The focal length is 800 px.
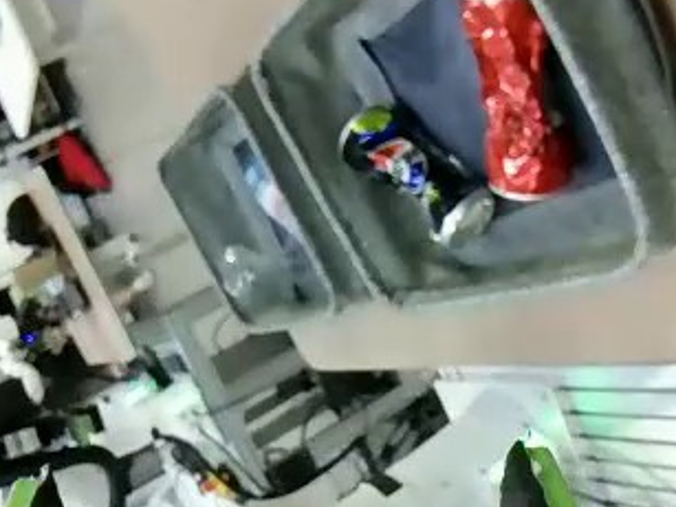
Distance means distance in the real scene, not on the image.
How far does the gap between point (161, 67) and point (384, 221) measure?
405mm

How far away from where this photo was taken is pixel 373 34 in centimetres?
57.3

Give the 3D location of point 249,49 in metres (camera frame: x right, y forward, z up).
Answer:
(-0.081, 0.741, 0.192)

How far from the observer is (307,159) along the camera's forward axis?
2.081 feet

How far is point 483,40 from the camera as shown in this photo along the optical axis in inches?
17.93

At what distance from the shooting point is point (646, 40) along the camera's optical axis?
0.373m

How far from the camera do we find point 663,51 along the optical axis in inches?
14.78

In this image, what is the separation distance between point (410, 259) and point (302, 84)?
0.166 m

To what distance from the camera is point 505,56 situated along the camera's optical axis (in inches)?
17.59

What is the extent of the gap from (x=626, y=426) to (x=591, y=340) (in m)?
0.255

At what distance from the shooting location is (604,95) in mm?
374

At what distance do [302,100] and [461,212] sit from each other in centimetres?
15.9

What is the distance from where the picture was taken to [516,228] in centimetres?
54.8

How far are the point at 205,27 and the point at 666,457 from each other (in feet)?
2.042

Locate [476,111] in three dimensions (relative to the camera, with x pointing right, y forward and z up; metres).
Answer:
(0.095, 0.536, 0.096)

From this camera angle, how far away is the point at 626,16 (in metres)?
0.370

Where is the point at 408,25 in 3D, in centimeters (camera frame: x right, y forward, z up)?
(5.1, 54.9, 15.9)
